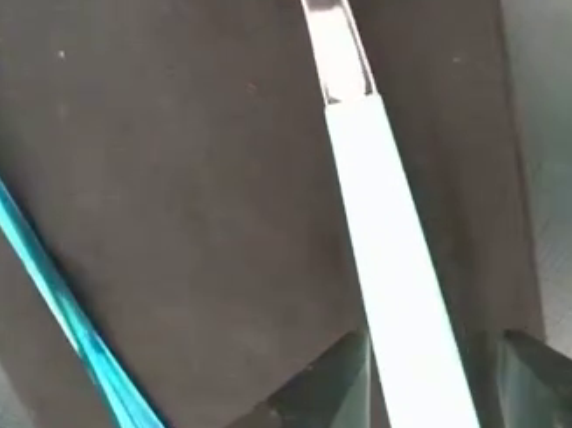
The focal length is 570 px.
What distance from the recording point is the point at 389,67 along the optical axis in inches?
4.23

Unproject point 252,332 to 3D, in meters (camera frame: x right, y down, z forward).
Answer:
(-0.007, 0.027, 0.132)

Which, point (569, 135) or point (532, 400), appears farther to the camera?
point (569, 135)

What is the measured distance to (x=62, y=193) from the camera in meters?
0.127

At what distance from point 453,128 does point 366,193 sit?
2.2cm

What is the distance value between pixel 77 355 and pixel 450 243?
8.9cm

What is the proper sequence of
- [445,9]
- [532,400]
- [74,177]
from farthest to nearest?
[74,177] → [445,9] → [532,400]

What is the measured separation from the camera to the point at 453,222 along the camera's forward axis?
115 mm

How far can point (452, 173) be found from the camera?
0.370 feet

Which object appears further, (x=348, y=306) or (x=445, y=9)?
(x=348, y=306)

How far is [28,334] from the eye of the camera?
0.139 metres

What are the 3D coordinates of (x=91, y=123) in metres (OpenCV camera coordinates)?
(-0.037, -0.018, 0.122)

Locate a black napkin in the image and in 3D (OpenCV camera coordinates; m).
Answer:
[177, 201], at (-0.022, -0.002, 0.124)

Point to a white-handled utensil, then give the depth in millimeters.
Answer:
(394, 290), 115 millimeters

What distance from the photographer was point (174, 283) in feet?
0.427

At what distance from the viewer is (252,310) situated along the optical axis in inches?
5.11

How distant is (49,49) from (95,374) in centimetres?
7.1

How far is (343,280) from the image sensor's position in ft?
0.407
